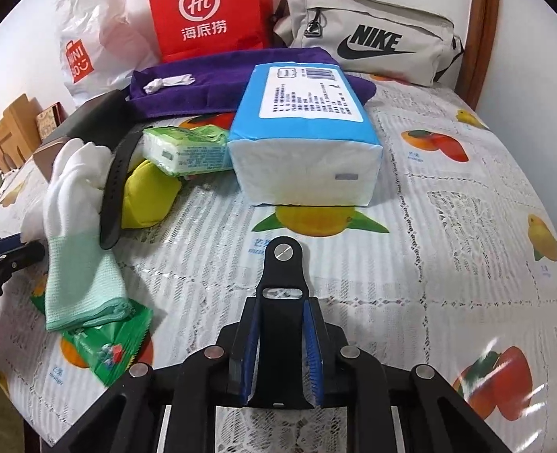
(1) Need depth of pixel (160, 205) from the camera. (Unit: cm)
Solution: 16.3cm
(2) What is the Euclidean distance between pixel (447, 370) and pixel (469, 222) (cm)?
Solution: 11.8cm
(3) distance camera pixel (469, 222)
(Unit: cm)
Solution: 15.4cm
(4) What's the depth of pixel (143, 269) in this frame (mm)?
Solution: 142mm
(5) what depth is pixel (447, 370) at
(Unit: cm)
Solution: 9.4cm
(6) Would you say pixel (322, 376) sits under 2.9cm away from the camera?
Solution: no
